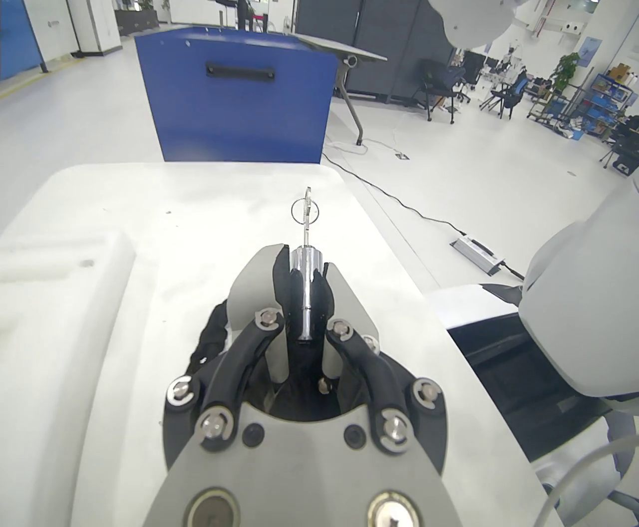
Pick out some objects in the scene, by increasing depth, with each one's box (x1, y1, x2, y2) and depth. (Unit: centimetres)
- blue box: [135, 27, 337, 163]; 49.5 cm
- silver power adapter: [450, 236, 504, 276]; 135.1 cm
- black office chair: [411, 59, 465, 124]; 343.7 cm
- black office chair: [458, 51, 487, 103]; 398.9 cm
- black office chair: [480, 68, 528, 119]; 445.2 cm

